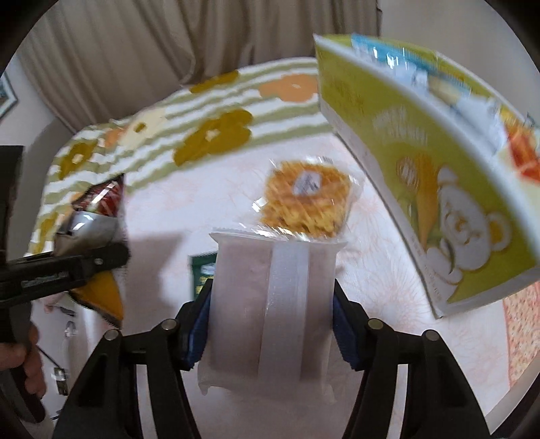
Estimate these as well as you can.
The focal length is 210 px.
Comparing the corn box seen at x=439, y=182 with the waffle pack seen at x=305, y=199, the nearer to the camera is the corn box.
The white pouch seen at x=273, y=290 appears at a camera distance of 95 millimetres.
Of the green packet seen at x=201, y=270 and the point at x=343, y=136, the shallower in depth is the green packet seen at x=201, y=270.
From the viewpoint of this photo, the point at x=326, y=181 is 183 millimetres away.
